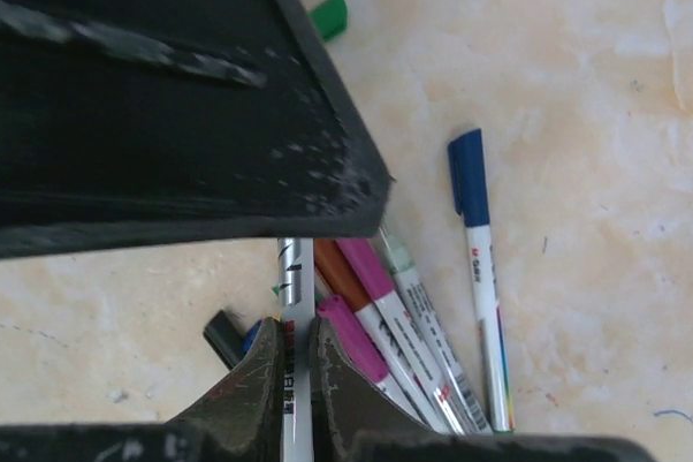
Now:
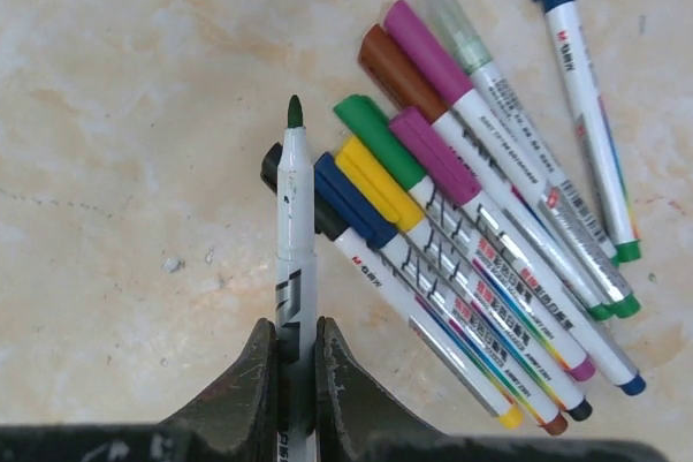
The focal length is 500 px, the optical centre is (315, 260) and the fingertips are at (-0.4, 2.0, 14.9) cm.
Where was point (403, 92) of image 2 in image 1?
[334, 284]
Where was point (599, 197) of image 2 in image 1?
[486, 388]
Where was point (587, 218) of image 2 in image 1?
[473, 408]
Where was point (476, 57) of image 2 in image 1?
[400, 261]
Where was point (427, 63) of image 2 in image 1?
[358, 267]
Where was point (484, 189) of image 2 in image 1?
[391, 372]
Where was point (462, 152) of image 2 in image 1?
[376, 339]
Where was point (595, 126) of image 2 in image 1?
[491, 330]
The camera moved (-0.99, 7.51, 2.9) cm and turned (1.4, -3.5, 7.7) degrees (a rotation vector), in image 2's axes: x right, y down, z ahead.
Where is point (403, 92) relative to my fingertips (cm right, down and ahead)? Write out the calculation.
In image 1: (334, 284)
Lens distortion: small
Without the rotation = (334, 284) rotated by (-1.4, 3.5, -7.7) degrees = (369, 292)
Disparity in y = 292 − 92 = 200 px
Pixels from centre = 292 − 260 = 32 px
Depth = (focal length × move down − pixels from centre × move ahead) / disparity = (500 × 7.51 − 32 × 2.9) / 200 = (3755 − 92.8) / 200 = 3662.2 / 200 = 18.3 cm
Right of the camera = (x − centre x) × depth / focal length = (403 − 315) × 18.3 / 500 = 3.2 cm
Down from the camera = (y − centre y) × depth / focal length = (92 − 260) × 18.3 / 500 = -6.1 cm
Offset = (right, down, depth) − fingertips = (3.2, -6.1, 18.3) − (-0.4, 2.0, 14.9) = (3.6, -8.1, 3.4) cm
Would the fingertips close on that exact spot? no
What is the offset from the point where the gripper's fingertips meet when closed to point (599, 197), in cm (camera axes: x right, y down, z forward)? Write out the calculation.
In image 1: (486, 388)
Lens distortion: small
Without the rotation = (486, 388) rotated by (-1.4, 3.5, -7.7) degrees = (539, 377)
Disparity in y = 377 − 197 = 180 px
Pixels from centre = 377 − 260 = 117 px
Depth = (focal length × move down − pixels from centre × move ahead) / disparity = (500 × 7.51 − 117 × 2.9) / 180 = (3755 − 339.3) / 180 = 3415.7 / 180 = 19.0 cm
Right of the camera = (x − centre x) × depth / focal length = (599 − 315) × 19.0 / 500 = 10.8 cm
Down from the camera = (y − centre y) × depth / focal length = (197 − 260) × 19.0 / 500 = -2.4 cm
Offset = (right, down, depth) − fingertips = (10.8, -2.4, 19.0) − (-0.4, 2.0, 14.9) = (11.2, -4.4, 4.1) cm
Would the fingertips close on that exact spot? no
